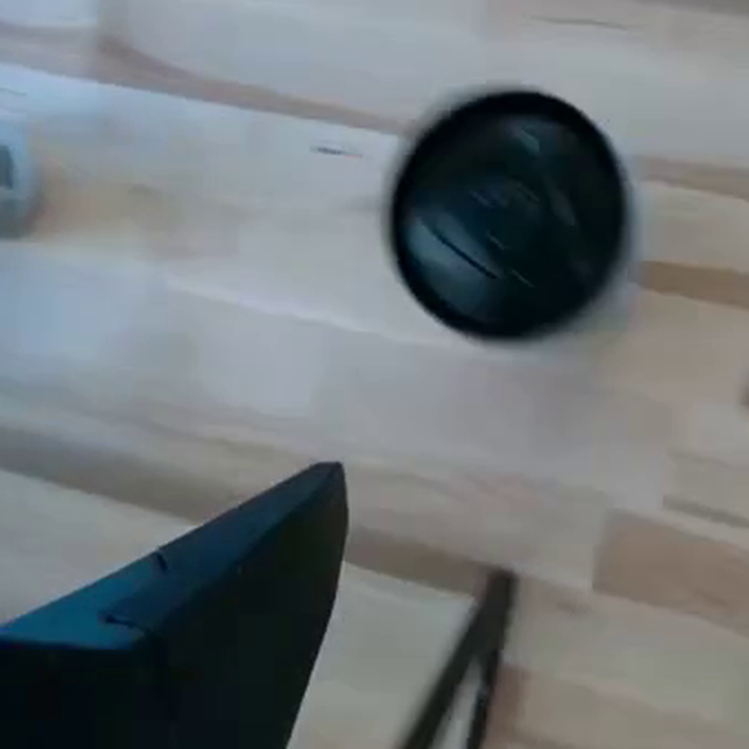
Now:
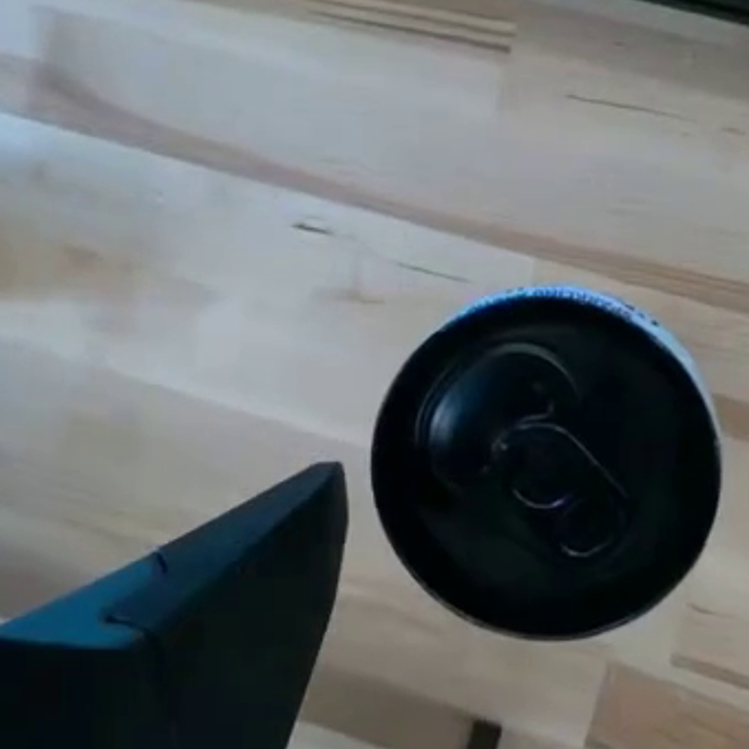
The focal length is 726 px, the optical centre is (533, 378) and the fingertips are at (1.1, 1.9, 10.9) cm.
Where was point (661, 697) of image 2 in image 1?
[657, 538]
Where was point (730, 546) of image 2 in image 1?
[706, 397]
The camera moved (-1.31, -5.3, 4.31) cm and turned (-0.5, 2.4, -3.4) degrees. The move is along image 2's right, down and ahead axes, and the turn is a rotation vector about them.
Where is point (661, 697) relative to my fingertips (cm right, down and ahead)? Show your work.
Same point in image 1: (657, 538)
Lens distortion: small
With the camera's turn undone = (657, 538) rotated by (0.5, -2.4, 3.4) degrees = (616, 537)
Disparity in y = 537 - 697 = -160 px
Pixels from centre = 537 - 378 = 159 px
Depth = (focal length * move down - pixels from centre * move ahead) / disparity = (726 * (-5.3) - 159 * 4.31) / (-160) = (-3847.8 - 685.29) / (-160) = -4533.09 / (-160) = 28.3 cm
Right of the camera = (x - centre x) * depth / focal length = (661 - 533) * 28.3 / 726 = 5.0 cm
Down from the camera = (y - centre y) * depth / focal length = (697 - 378) * 28.3 / 726 = 12.4 cm
Offset = (right, down, depth) - fingertips = (5.0, 12.4, 28.3) - (1.1, 1.9, 10.9) = (3.9, 10.5, 17.4) cm
Would closing now pinch that exact spot? no
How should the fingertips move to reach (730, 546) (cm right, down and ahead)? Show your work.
Same point in image 1: (706, 397)
Lens distortion: small
With the camera's turn undone = (706, 397) rotated by (0.5, -2.4, 3.4) degrees = (673, 400)
Disparity in y = 400 - 546 = -146 px
Pixels from centre = 400 - 378 = 22 px
Depth = (focal length * move down - pixels from centre * move ahead) / disparity = (726 * (-5.3) - 22 * 4.31) / (-146) = (-3847.8 - 94.82) / (-146) = -3942.62 / (-146) = 27.0 cm
Right of the camera = (x - centre x) * depth / focal length = (730 - 533) * 27.0 / 726 = 7.3 cm
Down from the camera = (y - centre y) * depth / focal length = (546 - 378) * 27.0 / 726 = 6.2 cm
Offset = (right, down, depth) - fingertips = (7.3, 6.2, 27.0) - (1.1, 1.9, 10.9) = (6.2, 4.3, 16.1) cm
Would closing now pinch that exact spot? no
